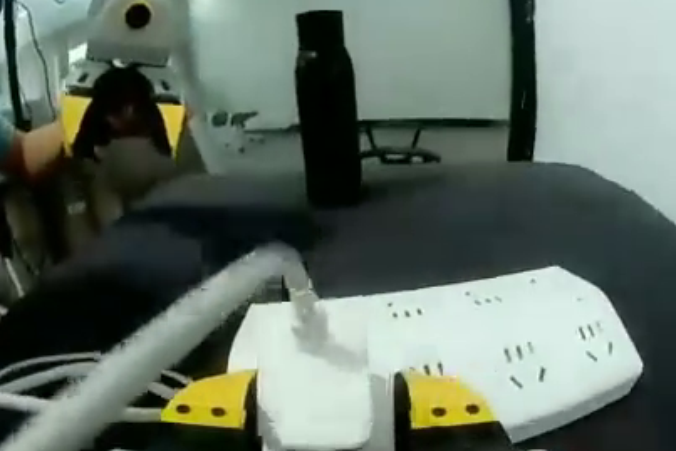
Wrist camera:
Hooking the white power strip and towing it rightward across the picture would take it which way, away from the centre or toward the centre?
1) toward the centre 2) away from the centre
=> 2
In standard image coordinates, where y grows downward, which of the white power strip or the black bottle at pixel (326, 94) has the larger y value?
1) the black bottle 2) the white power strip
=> 2
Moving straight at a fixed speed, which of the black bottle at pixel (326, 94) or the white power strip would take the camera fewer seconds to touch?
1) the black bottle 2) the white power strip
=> 2
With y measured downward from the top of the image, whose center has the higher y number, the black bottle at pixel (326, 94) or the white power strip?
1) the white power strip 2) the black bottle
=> 1
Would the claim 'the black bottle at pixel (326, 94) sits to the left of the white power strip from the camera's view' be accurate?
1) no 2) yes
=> 2
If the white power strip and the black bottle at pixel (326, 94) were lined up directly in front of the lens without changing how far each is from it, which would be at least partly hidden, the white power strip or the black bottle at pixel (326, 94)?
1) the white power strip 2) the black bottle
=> 2
